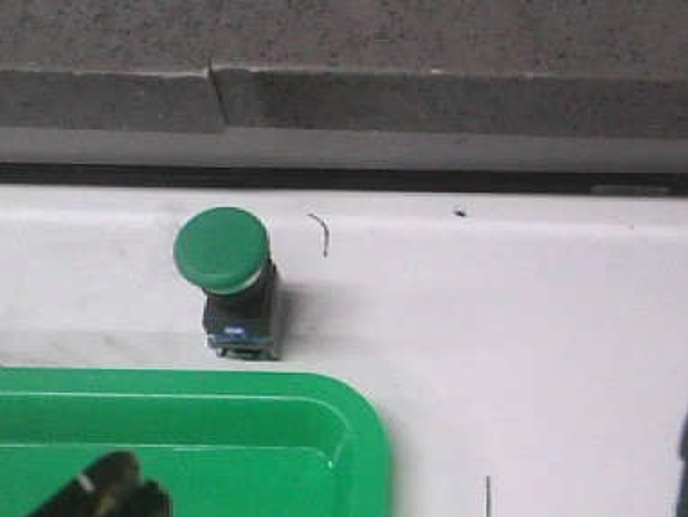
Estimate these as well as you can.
Quick one: is the gripper right or left of the green button at column 220, row 244 in the frame? Answer in JSON.
Answer: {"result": "right"}
Name the horizontal direction in the image that the green tray at column 269, row 460 should be moved to align with the gripper. Answer in JSON.
Answer: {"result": "right"}
If the green button at column 220, row 244 were slid to the green tray at column 269, row 460, which way would it move in the image, down or up? Answer in JSON.
Answer: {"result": "down"}
